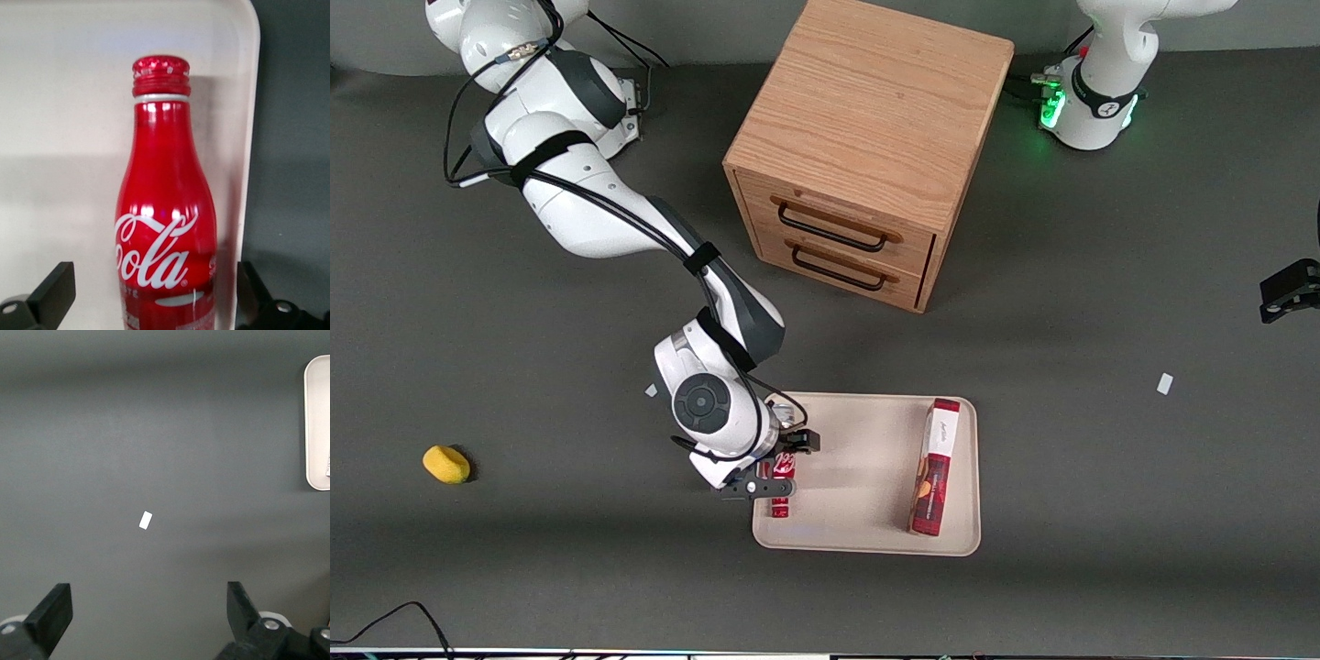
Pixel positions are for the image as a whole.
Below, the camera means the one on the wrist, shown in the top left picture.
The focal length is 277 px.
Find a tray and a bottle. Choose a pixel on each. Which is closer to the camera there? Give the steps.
Tray: pixel (46, 107), depth: about 17.5 cm
Bottle: pixel (163, 215), depth: about 12.6 cm
Depths: 12.6 < 17.5
Answer: bottle
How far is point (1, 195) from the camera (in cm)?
18.6
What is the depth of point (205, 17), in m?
0.156
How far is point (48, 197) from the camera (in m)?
0.181
